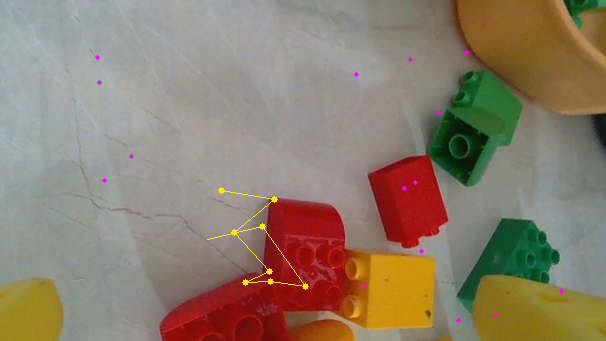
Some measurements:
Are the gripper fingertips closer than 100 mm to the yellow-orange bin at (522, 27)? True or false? False.
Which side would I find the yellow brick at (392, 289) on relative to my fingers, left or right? I'd say right.
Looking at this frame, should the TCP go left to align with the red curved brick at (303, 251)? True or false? False.
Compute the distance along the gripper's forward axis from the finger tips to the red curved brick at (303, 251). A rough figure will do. 71 mm from the fingertips.
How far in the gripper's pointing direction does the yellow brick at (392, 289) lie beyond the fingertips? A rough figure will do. About 67 mm, forward only.
